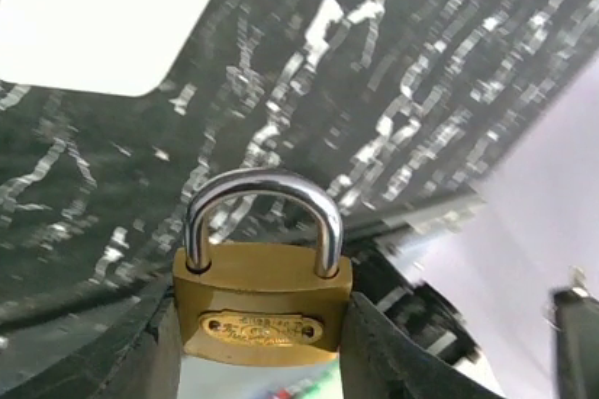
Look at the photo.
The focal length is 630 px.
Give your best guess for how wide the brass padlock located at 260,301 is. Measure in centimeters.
About 3.7 cm across.
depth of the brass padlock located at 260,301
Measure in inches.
I'd say 5.1 in.
